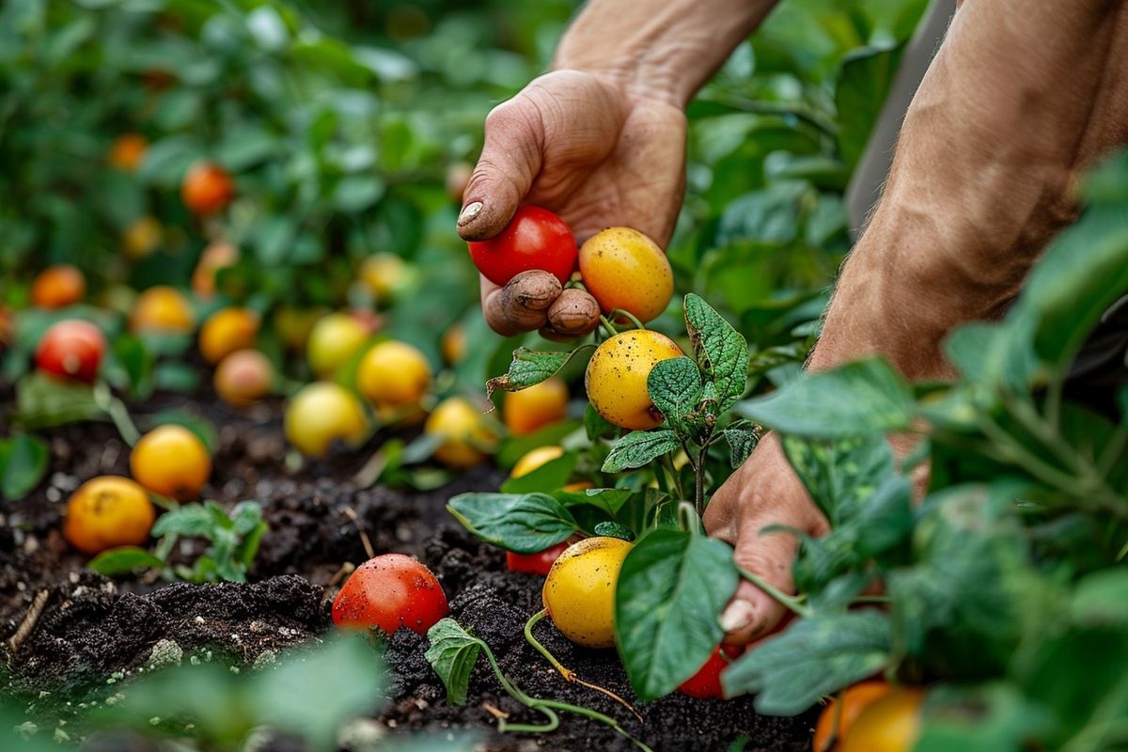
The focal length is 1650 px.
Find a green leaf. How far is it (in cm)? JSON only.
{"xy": [837, 402], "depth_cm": 62.2}
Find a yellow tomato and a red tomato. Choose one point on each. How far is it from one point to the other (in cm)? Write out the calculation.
Yellow tomato: pixel (586, 589), depth ≈ 77.3 cm
Red tomato: pixel (390, 597), depth ≈ 81.7 cm
Gap across the image ≈ 9.6 cm
Depth gap = 81.7 - 77.3 = 4.4 cm
Straight-line distance = √(gap across the image² + depth gap²) = √(9.6² + 4.4²) = 10.6 cm
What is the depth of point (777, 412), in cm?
62.0
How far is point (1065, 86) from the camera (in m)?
0.73
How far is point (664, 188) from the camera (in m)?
0.99
